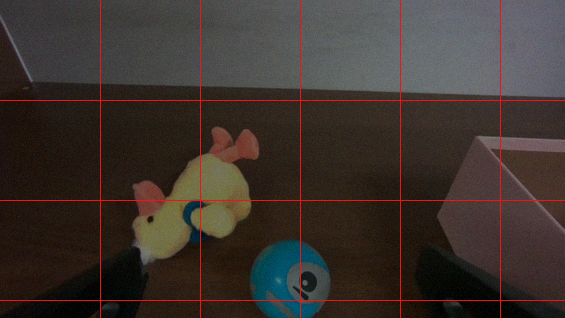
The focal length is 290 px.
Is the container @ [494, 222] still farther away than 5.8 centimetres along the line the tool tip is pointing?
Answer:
Yep.
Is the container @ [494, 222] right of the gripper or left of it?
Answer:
Right, as far as I can tell.
